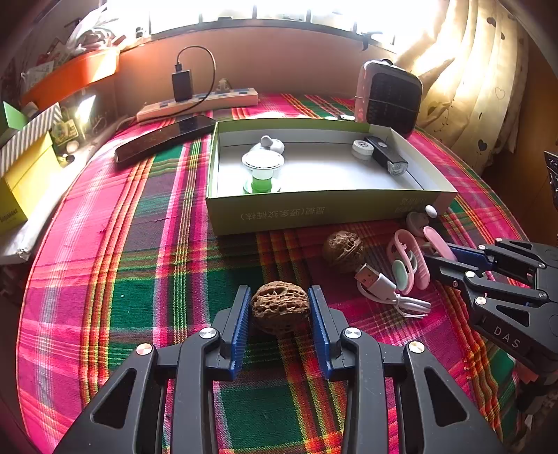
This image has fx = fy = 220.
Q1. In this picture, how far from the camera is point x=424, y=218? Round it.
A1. about 6 inches

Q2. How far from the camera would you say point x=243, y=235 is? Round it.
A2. about 6 inches

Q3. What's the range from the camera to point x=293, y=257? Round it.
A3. about 6 inches

